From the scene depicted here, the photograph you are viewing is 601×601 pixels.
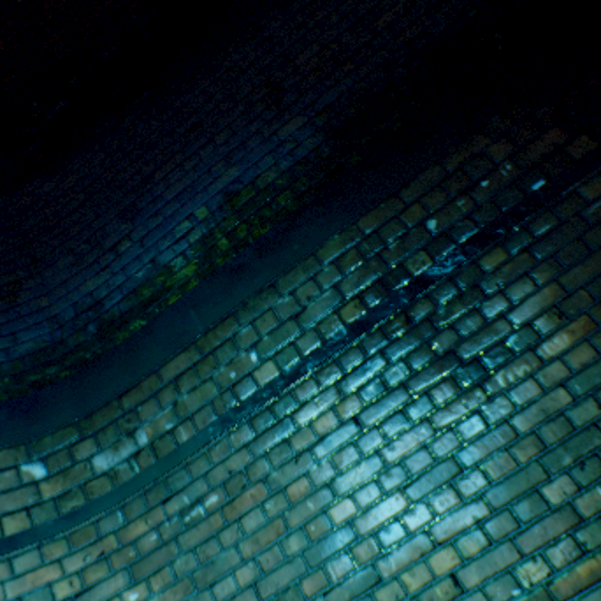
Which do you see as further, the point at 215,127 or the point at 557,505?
the point at 215,127

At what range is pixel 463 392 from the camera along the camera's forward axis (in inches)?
106

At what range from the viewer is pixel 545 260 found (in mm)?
2695

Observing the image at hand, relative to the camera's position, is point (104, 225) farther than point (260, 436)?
Yes

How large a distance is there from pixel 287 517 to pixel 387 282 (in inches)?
49.3

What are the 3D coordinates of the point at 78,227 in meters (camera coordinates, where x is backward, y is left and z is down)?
(-3.75, 1.54, -0.51)

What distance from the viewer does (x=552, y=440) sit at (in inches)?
99.9

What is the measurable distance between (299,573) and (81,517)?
1.19 meters

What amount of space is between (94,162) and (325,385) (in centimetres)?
231

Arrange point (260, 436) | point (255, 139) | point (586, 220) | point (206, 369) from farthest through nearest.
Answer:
point (255, 139)
point (206, 369)
point (260, 436)
point (586, 220)

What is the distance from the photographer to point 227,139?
3488 millimetres

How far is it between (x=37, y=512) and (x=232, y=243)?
5.83 ft

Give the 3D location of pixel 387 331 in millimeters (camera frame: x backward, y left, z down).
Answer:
(-2877, -425, 139)

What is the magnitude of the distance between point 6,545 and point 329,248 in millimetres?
2206

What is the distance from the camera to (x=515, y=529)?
252 centimetres

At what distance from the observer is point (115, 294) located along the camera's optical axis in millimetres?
3517

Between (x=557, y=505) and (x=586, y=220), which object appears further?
(x=586, y=220)

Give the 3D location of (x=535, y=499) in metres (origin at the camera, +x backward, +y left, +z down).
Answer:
(-2.51, -0.96, 0.81)

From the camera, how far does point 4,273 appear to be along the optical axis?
12.1ft

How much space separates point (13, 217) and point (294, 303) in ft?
7.49

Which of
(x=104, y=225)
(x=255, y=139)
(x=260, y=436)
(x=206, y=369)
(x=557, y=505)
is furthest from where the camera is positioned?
(x=104, y=225)

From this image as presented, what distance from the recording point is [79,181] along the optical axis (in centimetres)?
384

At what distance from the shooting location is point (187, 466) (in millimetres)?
3084
